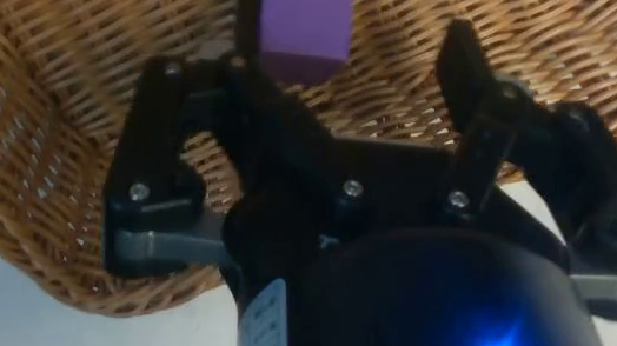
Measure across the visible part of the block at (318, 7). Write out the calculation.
Real size ≈ 2.9 cm
Opposite edges: (262, 3), (353, 11)
Apparent size = √((353 - 262)² + (11 - 3)²) = 91 px
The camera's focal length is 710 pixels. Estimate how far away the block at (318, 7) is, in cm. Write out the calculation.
Depth = focal length × real size / apparent size = 710 × 2.9 / 91 = 22.6 cm
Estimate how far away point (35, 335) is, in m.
0.37
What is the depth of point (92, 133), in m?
0.30
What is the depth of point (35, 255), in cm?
26.5
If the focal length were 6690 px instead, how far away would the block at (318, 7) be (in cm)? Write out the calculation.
Depth = focal length × real size / apparent size = 6690 × 2.9 / 91 = 213.2 cm
